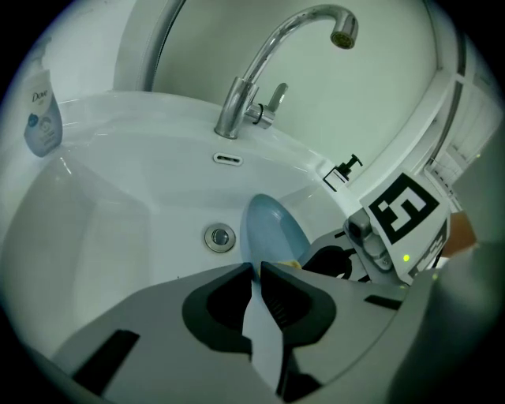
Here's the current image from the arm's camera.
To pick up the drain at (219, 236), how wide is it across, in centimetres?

6.0 centimetres

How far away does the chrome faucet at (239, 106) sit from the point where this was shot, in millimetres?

168 millimetres

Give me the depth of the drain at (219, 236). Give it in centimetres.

23.0 centimetres

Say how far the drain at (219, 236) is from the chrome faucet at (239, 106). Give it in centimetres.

24.4 centimetres

